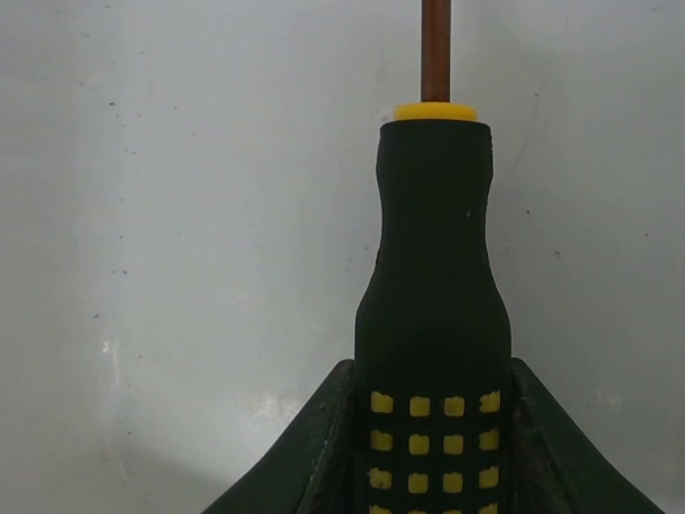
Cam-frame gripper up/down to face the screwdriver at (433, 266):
up
